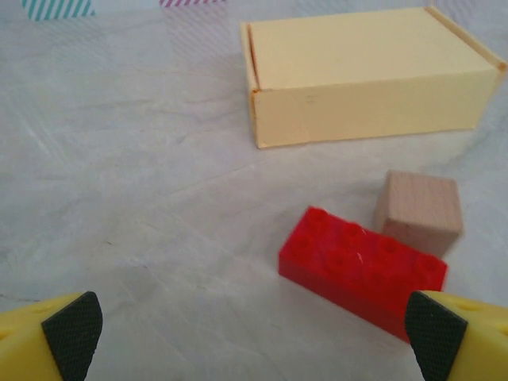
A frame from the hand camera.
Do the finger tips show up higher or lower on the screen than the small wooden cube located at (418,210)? Lower.
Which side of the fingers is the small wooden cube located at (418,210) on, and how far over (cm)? Right by 7.1cm.
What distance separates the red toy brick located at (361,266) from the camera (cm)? 12.7cm.
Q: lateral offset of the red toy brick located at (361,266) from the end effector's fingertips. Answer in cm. Right by 4.5cm.
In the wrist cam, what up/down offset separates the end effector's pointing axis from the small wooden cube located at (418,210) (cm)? Up by 0.8cm.
